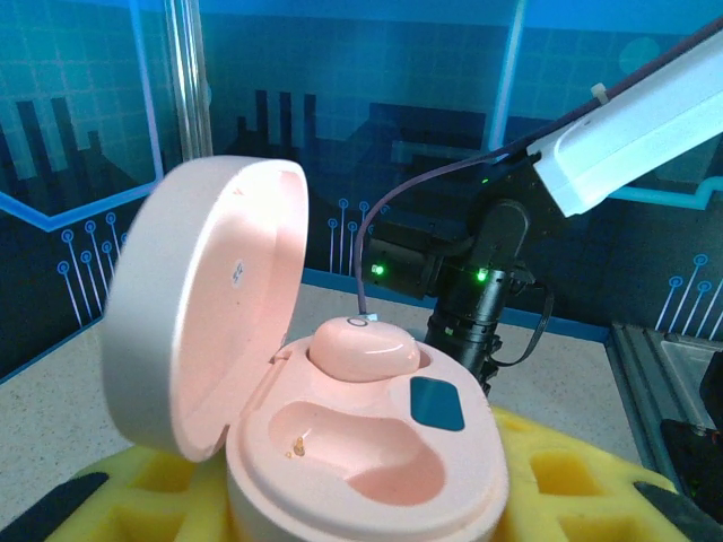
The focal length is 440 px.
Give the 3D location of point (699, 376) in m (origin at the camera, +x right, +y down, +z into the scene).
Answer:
(0.447, 0.140, 0.574)

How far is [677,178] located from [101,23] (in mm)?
791

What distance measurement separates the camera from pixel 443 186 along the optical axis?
68.2cm

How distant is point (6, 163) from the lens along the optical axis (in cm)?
49.5

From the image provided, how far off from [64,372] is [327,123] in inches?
19.63

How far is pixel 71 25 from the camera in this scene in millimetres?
537

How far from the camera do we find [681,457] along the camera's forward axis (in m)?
0.45

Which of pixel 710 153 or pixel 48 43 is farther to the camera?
pixel 710 153

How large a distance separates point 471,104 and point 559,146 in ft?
1.16

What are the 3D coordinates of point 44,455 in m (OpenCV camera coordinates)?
(-0.309, 0.181, 0.424)

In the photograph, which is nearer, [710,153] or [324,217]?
[710,153]

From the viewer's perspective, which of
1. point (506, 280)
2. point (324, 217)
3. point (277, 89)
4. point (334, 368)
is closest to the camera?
point (334, 368)

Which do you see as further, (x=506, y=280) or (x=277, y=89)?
(x=277, y=89)

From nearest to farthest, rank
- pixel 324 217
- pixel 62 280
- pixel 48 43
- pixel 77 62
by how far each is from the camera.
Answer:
pixel 48 43, pixel 77 62, pixel 62 280, pixel 324 217

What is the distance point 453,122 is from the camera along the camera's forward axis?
25.09 inches

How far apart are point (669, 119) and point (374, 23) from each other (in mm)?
457

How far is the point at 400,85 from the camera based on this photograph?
637 millimetres

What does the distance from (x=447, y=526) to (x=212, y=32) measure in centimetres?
79.2

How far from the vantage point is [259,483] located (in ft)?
0.20

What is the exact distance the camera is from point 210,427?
0.232 ft

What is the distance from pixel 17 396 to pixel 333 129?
543 mm

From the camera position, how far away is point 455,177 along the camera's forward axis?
670 mm

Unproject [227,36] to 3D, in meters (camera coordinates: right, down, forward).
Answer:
(-0.210, -0.367, 0.685)
